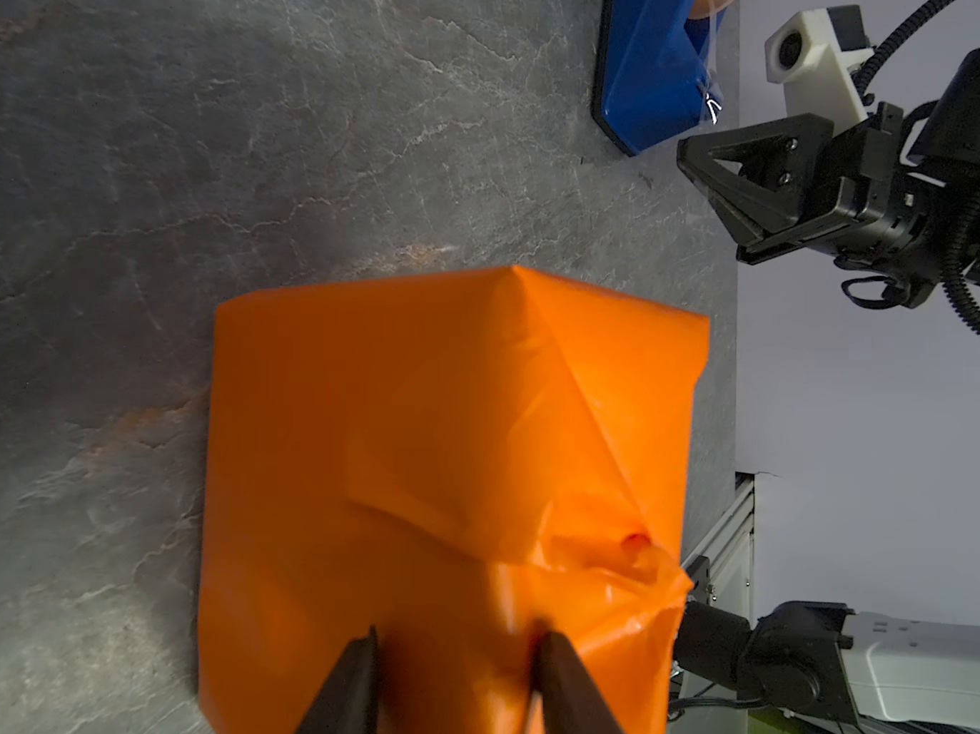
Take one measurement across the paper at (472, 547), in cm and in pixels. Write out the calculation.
Real size ~ 14.3 cm
Edges: (203, 531), (679, 561)
Apparent size = sqrt((679 - 203)**2 + (561 - 531)**2) = 477 px
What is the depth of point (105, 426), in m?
0.149
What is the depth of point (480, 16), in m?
0.254
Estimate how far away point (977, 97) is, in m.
0.287
